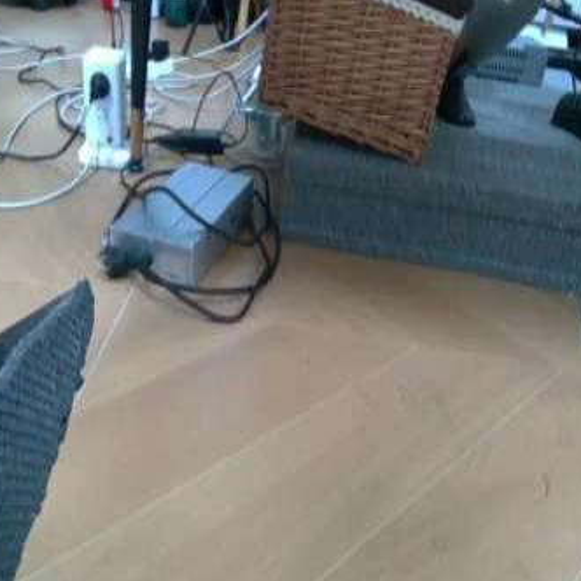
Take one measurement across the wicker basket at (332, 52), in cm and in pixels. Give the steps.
Physical size ≈ 28.0 cm
Edges: (269, 31), (440, 88)
Size in the image = √((440 − 269)² + (88 − 31)²) = 180 px
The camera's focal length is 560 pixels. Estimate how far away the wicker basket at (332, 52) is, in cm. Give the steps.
Depth = focal length × physical size / size in the image = 560 × 28.0 / 180 = 87.1 cm
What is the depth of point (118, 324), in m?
0.72
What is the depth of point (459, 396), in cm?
68.6
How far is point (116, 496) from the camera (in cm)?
52.8
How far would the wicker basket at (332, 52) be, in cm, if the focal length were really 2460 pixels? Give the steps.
Depth = focal length × physical size / size in the image = 2460 × 28.0 / 180 = 382.7 cm
